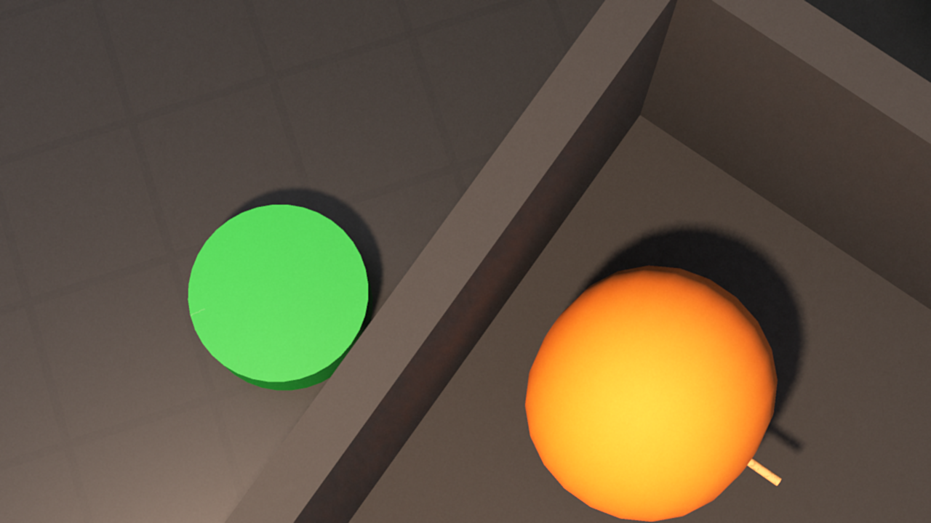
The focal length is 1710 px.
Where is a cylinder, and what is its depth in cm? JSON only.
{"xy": [280, 296], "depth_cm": 50.3}
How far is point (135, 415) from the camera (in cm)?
51.8
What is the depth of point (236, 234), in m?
0.506
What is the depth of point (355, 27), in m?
0.541
